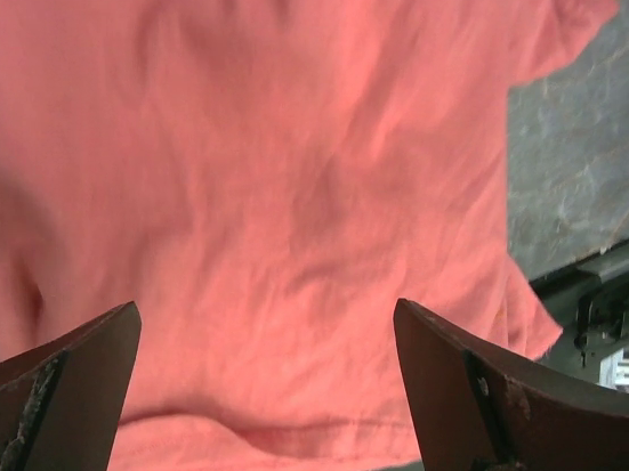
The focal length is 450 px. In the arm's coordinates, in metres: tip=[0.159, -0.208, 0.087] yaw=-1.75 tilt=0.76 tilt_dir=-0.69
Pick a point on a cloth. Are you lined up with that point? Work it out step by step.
Cloth: pixel (261, 162)
Spot straight below the gripper: (198, 262)
Gap right in the image ≈ 0.034 m
Gap up in the image ≈ 0.048 m
Image right, in the arm's axes = (cos(yaw), sin(yaw)) = (cos(-1.75), sin(-1.75)) = (-0.178, -0.984)
Image up, in the arm's axes = (-sin(yaw), cos(yaw)) = (0.984, -0.178)
Move = gap right × image right + gap up × image up = 0.034 × (-0.178, -0.984) + 0.048 × (0.984, -0.178) = (0.041, -0.042) m
Target = tip + move = (0.159, -0.208) + (0.041, -0.042) = (0.200, -0.250) m
Distance to move = √(0.041² + (-0.042)²) = 0.059 m
Lined up (within 0.02 m)? 0.059 ≥ 0.02, so no
